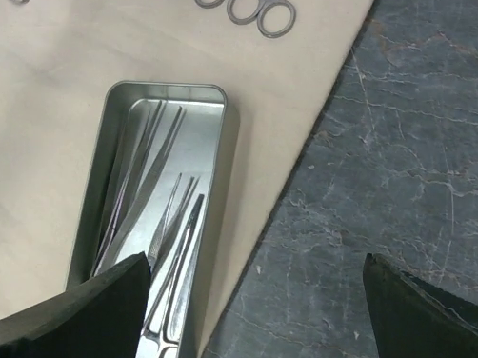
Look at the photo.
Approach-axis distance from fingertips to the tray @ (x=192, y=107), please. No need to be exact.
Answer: approx. 16 centimetres
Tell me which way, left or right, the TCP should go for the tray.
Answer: left
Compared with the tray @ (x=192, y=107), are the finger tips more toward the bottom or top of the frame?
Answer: bottom
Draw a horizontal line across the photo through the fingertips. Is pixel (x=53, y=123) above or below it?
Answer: above
